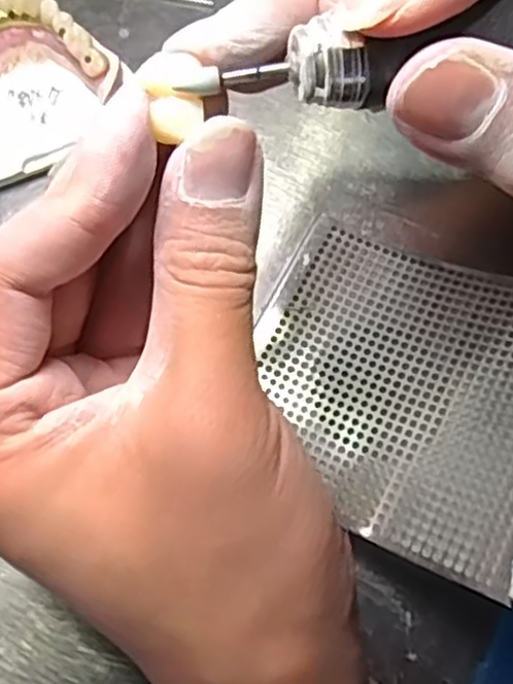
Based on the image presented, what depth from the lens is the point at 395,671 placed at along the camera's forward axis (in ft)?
0.815

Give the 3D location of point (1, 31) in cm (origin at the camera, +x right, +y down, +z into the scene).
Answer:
(-9.8, -12.0, 26.2)

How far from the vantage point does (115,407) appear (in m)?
0.142

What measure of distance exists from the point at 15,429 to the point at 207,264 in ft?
0.159

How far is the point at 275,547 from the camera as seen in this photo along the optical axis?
0.138m

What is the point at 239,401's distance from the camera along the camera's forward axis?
0.136 meters

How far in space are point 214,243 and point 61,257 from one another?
0.030 metres

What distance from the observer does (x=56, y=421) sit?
0.140 metres

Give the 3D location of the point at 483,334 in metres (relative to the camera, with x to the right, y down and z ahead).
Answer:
(0.074, -0.003, 0.246)

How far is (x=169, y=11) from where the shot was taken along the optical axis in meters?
0.299

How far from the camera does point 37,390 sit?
0.138 metres

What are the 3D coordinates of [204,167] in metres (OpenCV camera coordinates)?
(-0.010, -0.033, 0.135)

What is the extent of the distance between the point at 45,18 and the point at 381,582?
0.234m

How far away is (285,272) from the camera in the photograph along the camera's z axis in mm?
271

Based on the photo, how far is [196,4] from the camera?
300mm
